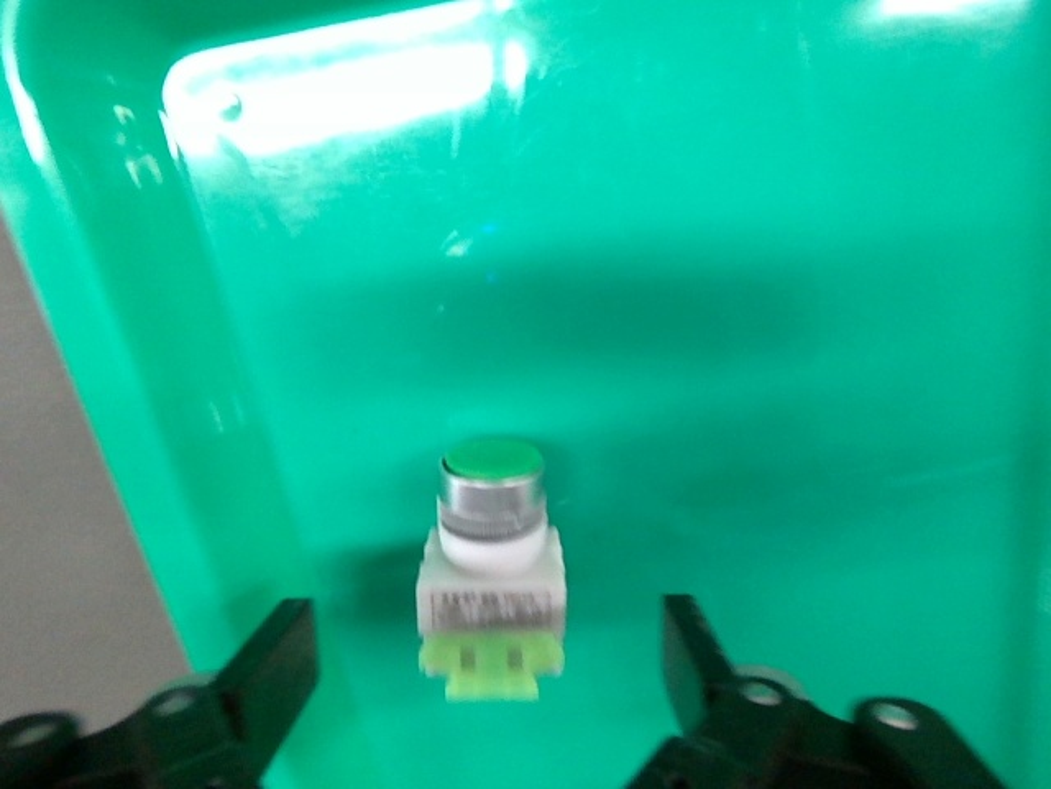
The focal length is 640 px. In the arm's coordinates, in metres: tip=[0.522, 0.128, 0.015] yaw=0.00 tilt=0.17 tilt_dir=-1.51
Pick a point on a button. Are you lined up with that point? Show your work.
Button: at (491, 567)
Spot straight below the gripper: (490, 642)
Offset right in the picture ≈ 0.002 m
Offset up in the picture ≈ 0.023 m
Picture right, in the arm's axes = (cos(yaw), sin(yaw)) = (cos(0.00), sin(0.00)) = (1.000, 0.000)
Picture up, in the arm's axes = (-sin(yaw), cos(yaw)) = (0.000, 1.000)
Move = offset right × picture right + offset up × picture up = 0.002 × (1.000, 0.000) + 0.023 × (0.000, 1.000) = (0.002, 0.023) m
New position = tip + move = (0.522, 0.128) + (0.002, 0.023) = (0.524, 0.151) m
Distance to move = √(0.002² + 0.023²) = 0.023 m
Lined up (within 0.02 m)? 0.023 ≥ 0.02, so no
